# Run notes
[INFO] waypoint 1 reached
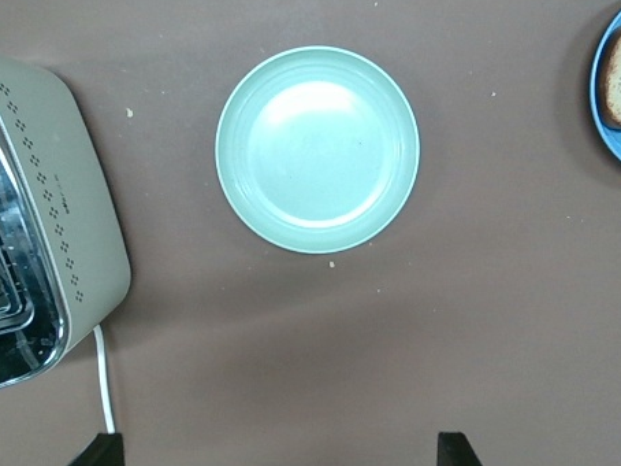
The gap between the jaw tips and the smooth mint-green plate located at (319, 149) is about 16 inches.
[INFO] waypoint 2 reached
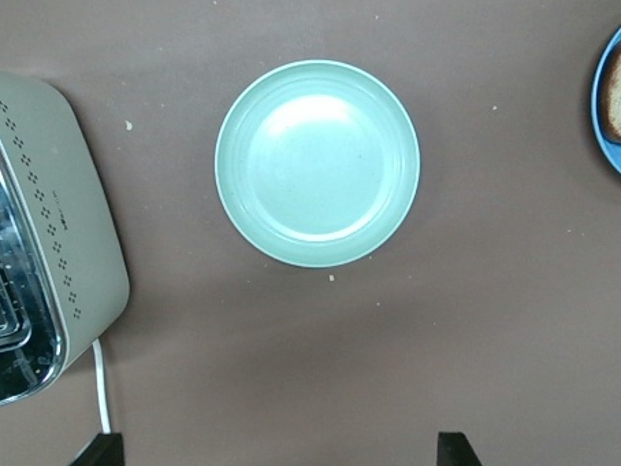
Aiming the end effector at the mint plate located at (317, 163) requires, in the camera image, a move up.
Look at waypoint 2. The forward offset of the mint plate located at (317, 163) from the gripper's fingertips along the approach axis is 15 inches.
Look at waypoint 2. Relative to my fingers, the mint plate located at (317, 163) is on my right.
